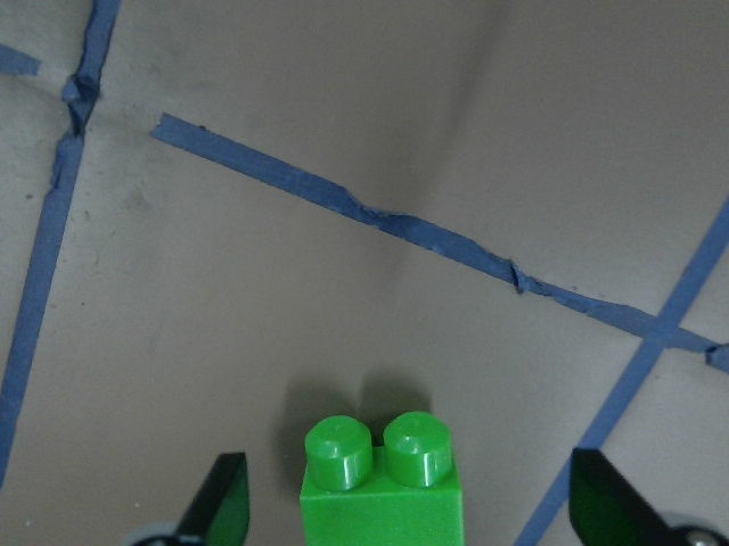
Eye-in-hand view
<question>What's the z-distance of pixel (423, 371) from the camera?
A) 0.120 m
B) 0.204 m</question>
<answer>B</answer>
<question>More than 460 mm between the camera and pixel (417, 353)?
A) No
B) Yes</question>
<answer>A</answer>
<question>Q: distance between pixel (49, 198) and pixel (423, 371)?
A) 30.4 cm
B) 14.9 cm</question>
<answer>B</answer>
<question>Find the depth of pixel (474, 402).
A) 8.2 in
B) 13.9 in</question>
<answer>A</answer>
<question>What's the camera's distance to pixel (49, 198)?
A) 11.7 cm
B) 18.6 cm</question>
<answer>B</answer>
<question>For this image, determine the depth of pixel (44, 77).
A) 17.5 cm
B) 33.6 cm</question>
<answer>A</answer>
